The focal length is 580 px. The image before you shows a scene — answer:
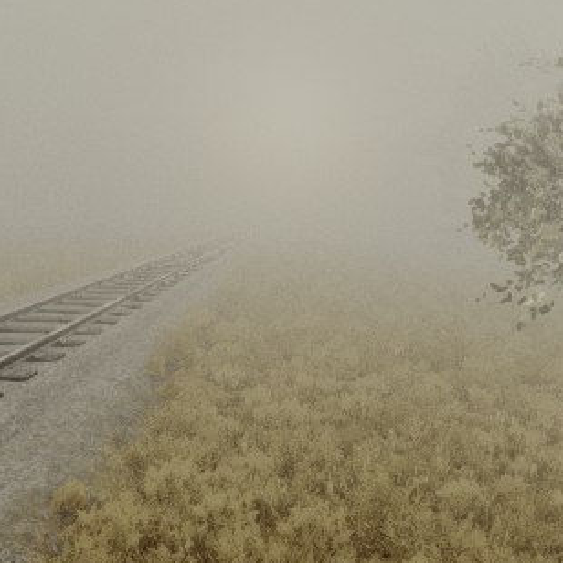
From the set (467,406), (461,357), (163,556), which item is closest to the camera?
(163,556)

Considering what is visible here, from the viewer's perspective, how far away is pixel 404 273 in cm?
3053

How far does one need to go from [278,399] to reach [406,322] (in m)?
7.12

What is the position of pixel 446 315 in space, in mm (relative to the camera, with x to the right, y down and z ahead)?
(4961, 1018, 16690)

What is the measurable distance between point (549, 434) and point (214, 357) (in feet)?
22.2

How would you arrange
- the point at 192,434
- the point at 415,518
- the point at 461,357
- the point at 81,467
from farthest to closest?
the point at 461,357 > the point at 192,434 > the point at 81,467 > the point at 415,518

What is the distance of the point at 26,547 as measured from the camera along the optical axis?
17.6 ft

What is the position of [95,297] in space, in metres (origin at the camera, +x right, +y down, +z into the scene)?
(-4.79, 0.44, 16.82)

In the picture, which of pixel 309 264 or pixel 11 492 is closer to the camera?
pixel 11 492

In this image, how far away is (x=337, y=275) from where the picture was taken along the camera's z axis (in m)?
27.6

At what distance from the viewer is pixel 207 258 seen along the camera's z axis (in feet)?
100

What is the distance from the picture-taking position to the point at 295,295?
21.3m

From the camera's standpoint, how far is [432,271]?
109 ft

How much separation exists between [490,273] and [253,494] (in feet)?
95.0

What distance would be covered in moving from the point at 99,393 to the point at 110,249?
28956 millimetres

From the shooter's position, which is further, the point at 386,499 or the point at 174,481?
the point at 174,481

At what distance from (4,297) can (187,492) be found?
46.0 feet

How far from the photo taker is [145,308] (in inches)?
619

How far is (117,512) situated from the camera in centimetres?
551

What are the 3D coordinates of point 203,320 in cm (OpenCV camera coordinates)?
(-158, 88, 1335)

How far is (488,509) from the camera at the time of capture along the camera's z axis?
6253mm

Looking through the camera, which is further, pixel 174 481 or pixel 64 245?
pixel 64 245
